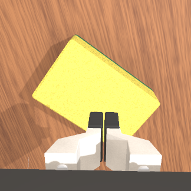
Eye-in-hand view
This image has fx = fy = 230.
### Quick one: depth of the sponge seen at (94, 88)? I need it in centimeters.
Looks like 22.8 cm.

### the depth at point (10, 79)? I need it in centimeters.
Looks like 26.9 cm.

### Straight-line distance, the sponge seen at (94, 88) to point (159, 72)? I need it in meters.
They're about 0.085 m apart.

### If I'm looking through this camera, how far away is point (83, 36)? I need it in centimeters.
It's 24.7 cm away.

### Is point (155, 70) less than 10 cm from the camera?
no

